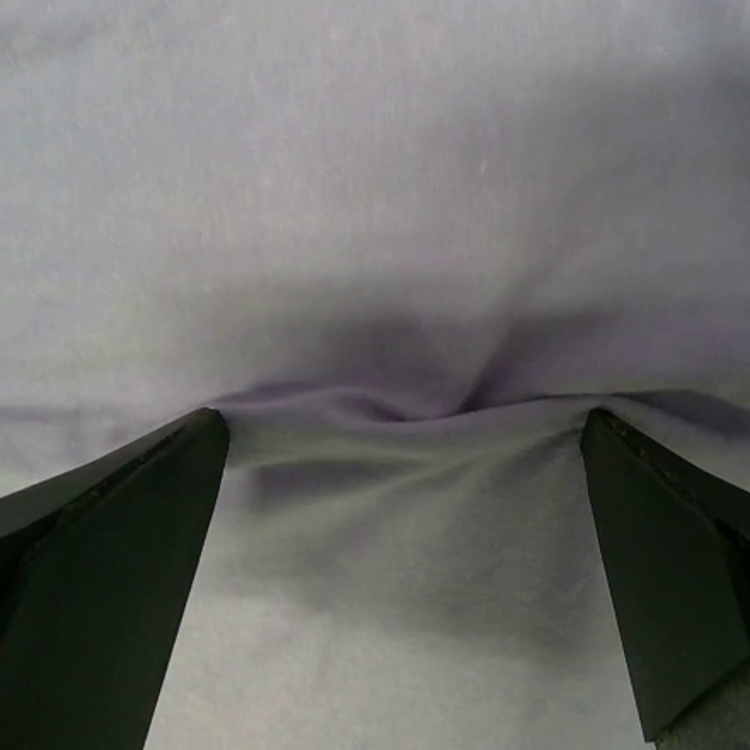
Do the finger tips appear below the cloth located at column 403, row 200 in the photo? Yes.
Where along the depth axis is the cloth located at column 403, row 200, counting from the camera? 5.4 in.
